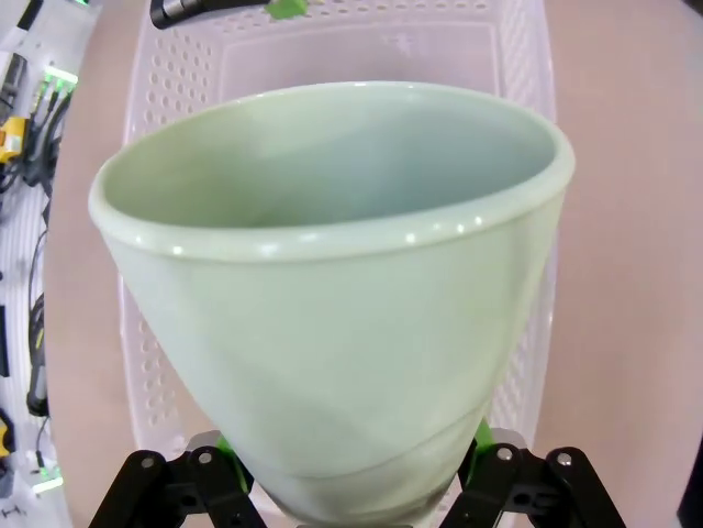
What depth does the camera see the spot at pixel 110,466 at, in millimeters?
roughly 312 millimeters

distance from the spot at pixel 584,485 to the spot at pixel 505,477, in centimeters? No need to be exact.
roughly 2 centimeters

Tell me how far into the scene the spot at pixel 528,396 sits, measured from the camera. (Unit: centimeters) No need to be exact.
roughly 14 centimeters

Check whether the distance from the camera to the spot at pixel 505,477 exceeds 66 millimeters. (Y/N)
Y

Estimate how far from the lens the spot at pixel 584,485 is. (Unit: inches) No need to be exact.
roughly 3 inches

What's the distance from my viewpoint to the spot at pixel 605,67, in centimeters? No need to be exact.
roughly 20 centimeters

